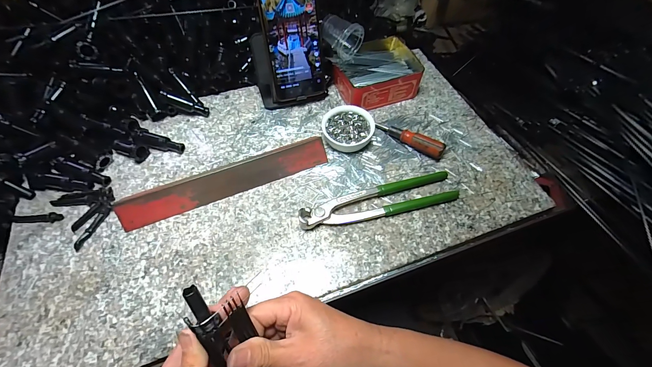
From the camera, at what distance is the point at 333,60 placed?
0.434 m

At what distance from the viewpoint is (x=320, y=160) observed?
0.389m

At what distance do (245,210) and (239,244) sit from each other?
44 millimetres

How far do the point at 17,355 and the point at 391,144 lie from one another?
18.52 inches

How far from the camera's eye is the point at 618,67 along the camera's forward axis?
38.8 cm

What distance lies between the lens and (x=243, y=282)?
309 mm

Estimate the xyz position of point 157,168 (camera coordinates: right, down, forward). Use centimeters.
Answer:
(-23.1, -2.0, 39.0)

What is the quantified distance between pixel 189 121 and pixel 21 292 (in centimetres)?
27.5

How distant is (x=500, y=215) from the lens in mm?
354

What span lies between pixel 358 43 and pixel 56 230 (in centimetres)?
47.5

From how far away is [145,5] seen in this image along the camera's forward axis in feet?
1.360

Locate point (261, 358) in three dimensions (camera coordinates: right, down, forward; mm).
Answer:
(-49, 132, 215)

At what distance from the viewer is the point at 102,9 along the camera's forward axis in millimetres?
403

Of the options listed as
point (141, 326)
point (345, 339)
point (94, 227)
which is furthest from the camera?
point (94, 227)

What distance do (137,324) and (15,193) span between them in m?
0.249

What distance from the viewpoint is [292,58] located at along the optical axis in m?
0.405

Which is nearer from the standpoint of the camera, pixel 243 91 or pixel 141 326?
pixel 141 326

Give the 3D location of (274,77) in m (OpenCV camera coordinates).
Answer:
(-0.074, -0.153, 0.413)

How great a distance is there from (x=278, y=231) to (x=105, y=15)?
395mm

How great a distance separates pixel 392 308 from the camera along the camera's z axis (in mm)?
914

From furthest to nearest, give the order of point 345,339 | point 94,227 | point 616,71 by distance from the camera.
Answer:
point 616,71 → point 94,227 → point 345,339
